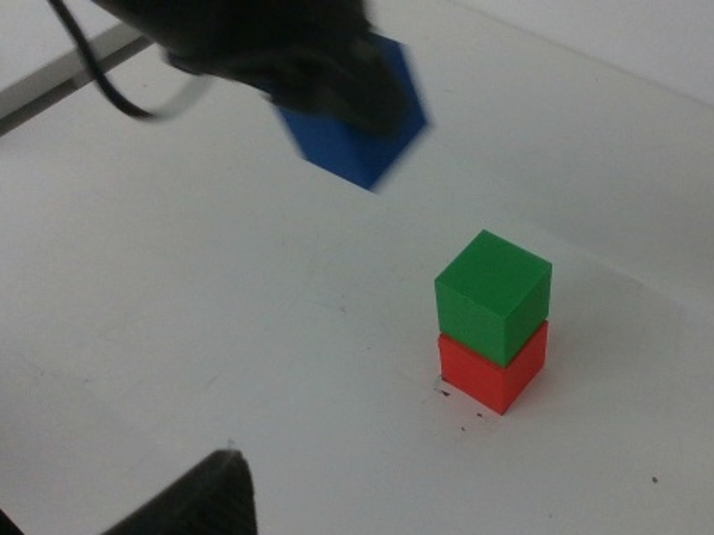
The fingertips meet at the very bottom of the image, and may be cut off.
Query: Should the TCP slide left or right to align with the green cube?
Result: right
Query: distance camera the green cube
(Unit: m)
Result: 0.429 metres
